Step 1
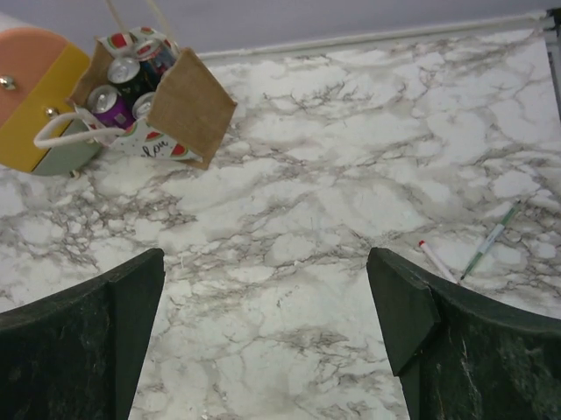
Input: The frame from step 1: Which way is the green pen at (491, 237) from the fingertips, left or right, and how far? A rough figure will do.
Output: 29 cm to the right.
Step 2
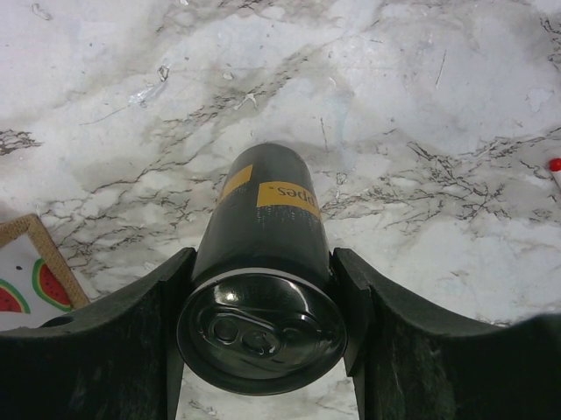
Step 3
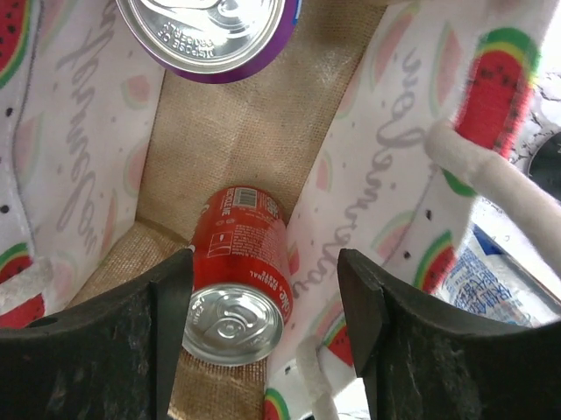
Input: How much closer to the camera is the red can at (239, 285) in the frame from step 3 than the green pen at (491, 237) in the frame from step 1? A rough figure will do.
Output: 30 cm.
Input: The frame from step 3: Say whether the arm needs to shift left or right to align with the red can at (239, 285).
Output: Left.
